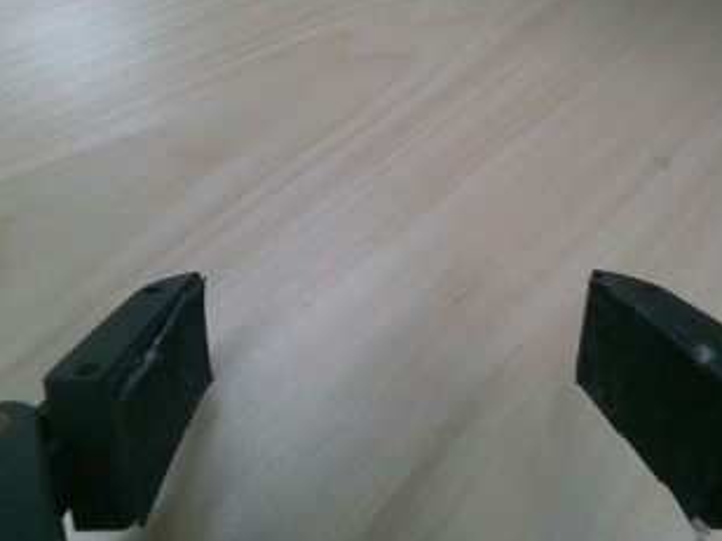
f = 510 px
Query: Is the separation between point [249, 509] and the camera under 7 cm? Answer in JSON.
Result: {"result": false}
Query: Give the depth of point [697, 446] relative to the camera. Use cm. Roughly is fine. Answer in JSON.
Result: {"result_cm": 7}
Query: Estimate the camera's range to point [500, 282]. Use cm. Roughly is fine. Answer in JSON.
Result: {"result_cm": 14}
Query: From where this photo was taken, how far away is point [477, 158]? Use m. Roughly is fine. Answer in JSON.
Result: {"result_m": 0.16}
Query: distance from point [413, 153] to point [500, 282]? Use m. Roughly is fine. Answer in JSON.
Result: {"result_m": 0.05}
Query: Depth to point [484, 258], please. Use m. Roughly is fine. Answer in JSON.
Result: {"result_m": 0.14}
